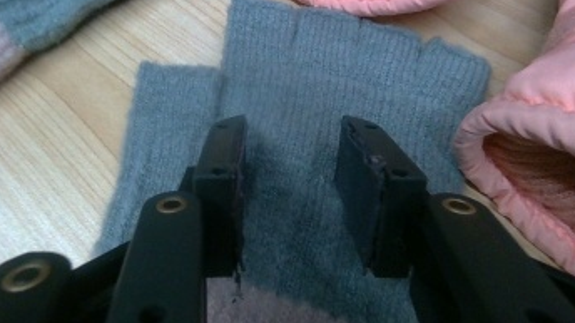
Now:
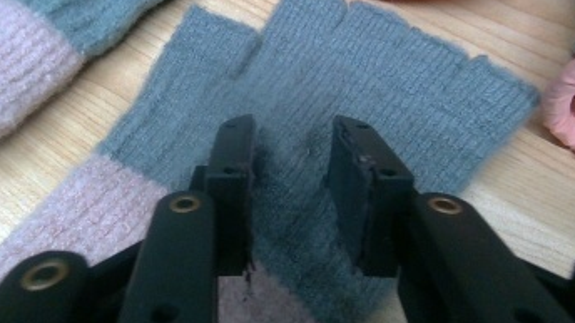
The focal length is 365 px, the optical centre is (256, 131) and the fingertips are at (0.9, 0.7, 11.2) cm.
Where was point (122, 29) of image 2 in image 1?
[65, 26]
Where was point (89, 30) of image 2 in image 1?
[31, 25]
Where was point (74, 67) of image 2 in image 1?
[11, 60]
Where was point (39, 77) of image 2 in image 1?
out of view
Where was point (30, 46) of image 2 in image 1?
out of view
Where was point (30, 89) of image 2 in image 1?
out of view
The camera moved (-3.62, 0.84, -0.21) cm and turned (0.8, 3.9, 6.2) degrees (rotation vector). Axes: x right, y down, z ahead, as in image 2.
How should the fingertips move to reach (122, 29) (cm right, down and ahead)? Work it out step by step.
Match in image 1: (65, 26)
Lens distortion: small
With the camera's turn undone = (65, 26) rotated by (-0.8, -3.9, -6.2) degrees = (22, 51)
Disparity in x = 22 - 122 = -100 px
Pixels from centre = 22 - 256 = -234 px
Depth = (focal length * move right - pixels from centre * move ahead) / disparity = (365 * (-3.62) - (-234) * (-0.21)) / (-100) = (-1321.3 - 49.14) / (-100) = -1370.44 / (-100) = 13.7 cm
Right of the camera = (x - centre x) * depth / focal length = (122 - 256) * 13.7 / 365 = -5.0 cm
Down from the camera = (y - centre y) * depth / focal length = (29 - 131) * 13.7 / 365 = -3.8 cm
From the fingertips = (right, down, depth) - fingertips = (-5.0, -3.8, 13.7) - (0.9, 0.7, 11.2) = (-5.9, -4.5, 2.5) cm
Would closing now pinch that exact spot? no
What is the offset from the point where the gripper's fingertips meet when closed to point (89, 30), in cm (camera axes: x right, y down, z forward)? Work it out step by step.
Match in image 1: (31, 25)
Lens distortion: small
With the camera's turn undone = (31, 25) rotated by (-0.8, -3.9, -6.2) degrees = (-14, 53)
Disparity in x = -14 - 89 = -103 px
Pixels from centre = -14 - 256 = -270 px
Depth = (focal length * move right - pixels from centre * move ahead) / disparity = (365 * (-3.62) - (-270) * (-0.21)) / (-103) = (-1321.3 - 56.7) / (-103) = -1378 / (-103) = 13.4 cm
Right of the camera = (x - centre x) * depth / focal length = (89 - 256) * 13.4 / 365 = -6.1 cm
Down from the camera = (y - centre y) * depth / focal length = (30 - 131) * 13.4 / 365 = -3.7 cm
From the fingertips = (right, down, depth) - fingertips = (-6.1, -3.7, 13.4) - (0.9, 0.7, 11.2) = (-7.0, -4.4, 2.2) cm
Would closing now pinch that exact spot? no
